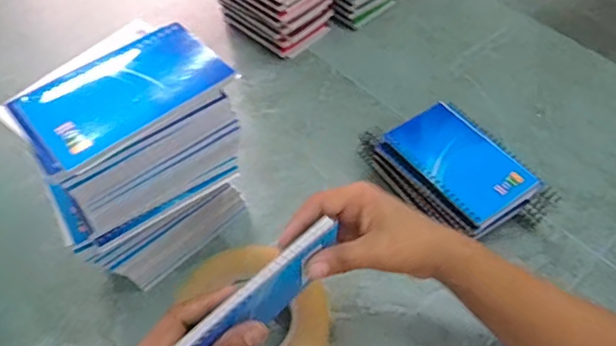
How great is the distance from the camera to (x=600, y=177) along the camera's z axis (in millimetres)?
570

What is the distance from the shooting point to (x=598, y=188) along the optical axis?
1.836ft

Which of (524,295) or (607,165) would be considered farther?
(607,165)

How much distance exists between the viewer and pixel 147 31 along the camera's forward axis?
0.413 m

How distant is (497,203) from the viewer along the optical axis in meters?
0.476

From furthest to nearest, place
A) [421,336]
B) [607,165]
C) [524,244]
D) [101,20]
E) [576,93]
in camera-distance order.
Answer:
[101,20], [576,93], [607,165], [524,244], [421,336]

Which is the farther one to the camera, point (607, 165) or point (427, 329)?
point (607, 165)

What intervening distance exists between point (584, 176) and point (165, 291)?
0.463 metres

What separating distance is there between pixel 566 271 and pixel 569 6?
438 mm

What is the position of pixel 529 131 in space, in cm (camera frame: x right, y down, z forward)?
(26.4, -5.0, 60.9)

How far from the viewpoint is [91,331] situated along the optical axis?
48.5 cm

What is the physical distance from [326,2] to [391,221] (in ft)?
1.393

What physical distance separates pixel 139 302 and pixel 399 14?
1.722 ft

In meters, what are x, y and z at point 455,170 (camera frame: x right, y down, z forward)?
(0.143, -0.003, 0.500)

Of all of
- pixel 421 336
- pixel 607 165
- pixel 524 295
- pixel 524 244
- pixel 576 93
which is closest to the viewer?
pixel 524 295

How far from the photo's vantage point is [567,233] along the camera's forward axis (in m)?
0.523

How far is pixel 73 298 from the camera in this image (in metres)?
0.505

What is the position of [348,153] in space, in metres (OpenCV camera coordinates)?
(0.047, -0.023, 0.597)

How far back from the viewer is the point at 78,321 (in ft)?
1.610

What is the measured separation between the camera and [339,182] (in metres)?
0.569

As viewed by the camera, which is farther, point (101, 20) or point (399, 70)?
point (101, 20)

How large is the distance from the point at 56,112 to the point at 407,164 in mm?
316

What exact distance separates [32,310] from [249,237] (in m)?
0.218
